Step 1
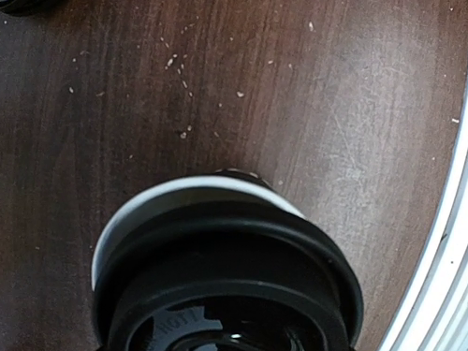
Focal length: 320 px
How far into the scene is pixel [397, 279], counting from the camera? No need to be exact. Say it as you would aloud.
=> Twenty-one centimetres
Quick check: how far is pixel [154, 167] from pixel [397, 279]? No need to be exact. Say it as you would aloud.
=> Twenty centimetres
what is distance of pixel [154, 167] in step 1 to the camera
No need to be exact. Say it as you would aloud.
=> Twenty-one centimetres
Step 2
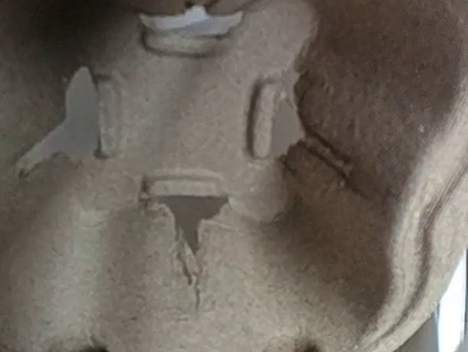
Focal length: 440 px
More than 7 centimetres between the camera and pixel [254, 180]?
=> Yes
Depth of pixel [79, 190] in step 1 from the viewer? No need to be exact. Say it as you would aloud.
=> Twenty-one centimetres
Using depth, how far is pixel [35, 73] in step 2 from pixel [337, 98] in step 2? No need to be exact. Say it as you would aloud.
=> Six centimetres
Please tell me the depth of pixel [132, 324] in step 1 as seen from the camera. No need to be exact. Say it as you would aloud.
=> Seven centimetres
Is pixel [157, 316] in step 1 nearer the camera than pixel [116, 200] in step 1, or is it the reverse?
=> Pixel [157, 316] in step 1
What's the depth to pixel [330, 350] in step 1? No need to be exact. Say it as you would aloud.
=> Seven centimetres
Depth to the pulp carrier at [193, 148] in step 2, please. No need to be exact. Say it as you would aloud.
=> Ten centimetres
